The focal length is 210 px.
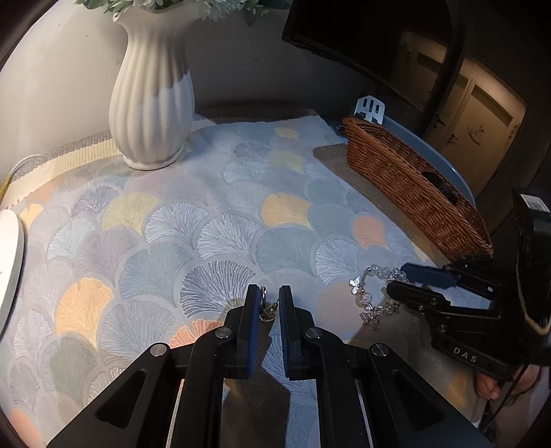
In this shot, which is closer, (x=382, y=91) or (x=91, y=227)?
(x=91, y=227)

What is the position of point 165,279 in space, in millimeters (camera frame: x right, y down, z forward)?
(-71, 30, 130)

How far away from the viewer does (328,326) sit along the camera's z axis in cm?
13.6

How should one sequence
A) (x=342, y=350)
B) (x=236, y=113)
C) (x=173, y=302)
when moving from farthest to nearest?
(x=236, y=113) → (x=173, y=302) → (x=342, y=350)

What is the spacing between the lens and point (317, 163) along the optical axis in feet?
0.92

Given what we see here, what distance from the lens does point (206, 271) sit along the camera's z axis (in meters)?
0.14

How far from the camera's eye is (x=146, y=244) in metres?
0.14

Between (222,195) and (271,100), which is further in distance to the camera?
(271,100)

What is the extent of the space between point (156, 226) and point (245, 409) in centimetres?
14.5

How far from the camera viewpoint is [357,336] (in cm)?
13.5

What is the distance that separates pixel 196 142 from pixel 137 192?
0.347 ft

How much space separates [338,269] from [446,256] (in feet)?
0.66

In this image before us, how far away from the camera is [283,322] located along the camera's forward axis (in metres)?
0.09

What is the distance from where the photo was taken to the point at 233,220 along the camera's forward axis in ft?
0.58

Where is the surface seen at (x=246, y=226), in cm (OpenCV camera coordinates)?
(-2.1, -0.7, 17.6)

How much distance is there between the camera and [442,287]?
0.462 ft

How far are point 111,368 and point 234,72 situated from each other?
0.38 metres

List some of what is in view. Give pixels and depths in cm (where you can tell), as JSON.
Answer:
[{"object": "white ribbed vase", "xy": [150, 93], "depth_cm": 12.7}, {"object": "dark screen", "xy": [362, 38]}, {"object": "small metal earring", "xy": [264, 307]}]
